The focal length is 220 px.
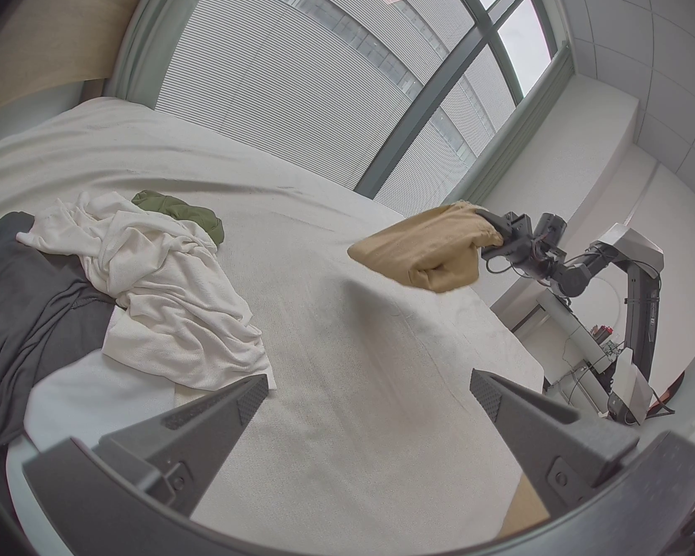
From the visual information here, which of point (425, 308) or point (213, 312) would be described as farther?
point (425, 308)

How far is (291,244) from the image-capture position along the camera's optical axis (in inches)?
17.82

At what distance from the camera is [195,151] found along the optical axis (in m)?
0.519

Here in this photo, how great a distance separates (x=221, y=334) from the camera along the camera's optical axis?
0.204 meters

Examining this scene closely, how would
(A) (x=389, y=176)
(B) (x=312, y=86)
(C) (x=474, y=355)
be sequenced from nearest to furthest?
1. (C) (x=474, y=355)
2. (B) (x=312, y=86)
3. (A) (x=389, y=176)

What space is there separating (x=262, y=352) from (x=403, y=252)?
215 millimetres

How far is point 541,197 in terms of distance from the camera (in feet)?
4.610

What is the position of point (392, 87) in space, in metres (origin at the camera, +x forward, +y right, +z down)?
(1.045, 0.263, -1.194)

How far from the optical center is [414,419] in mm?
285

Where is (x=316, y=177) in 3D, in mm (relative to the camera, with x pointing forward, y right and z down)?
(1063, -167, -522)

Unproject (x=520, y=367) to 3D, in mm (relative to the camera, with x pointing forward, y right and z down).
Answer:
(655, 665, 361)

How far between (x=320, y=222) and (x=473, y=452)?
2.121ft

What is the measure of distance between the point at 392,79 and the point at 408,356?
151.5cm

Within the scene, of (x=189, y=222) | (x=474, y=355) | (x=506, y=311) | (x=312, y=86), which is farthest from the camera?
(x=506, y=311)

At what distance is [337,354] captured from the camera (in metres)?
0.312

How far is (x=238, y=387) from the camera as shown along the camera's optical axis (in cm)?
8.0

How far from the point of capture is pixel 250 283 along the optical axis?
318mm

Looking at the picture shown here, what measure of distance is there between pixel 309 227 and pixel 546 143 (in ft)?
7.822

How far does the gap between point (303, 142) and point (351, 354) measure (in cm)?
122.1

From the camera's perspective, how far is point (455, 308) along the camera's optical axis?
0.722m

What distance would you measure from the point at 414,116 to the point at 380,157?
1.208 ft

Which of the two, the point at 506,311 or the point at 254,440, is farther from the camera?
the point at 506,311

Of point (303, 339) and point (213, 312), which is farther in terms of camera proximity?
point (303, 339)
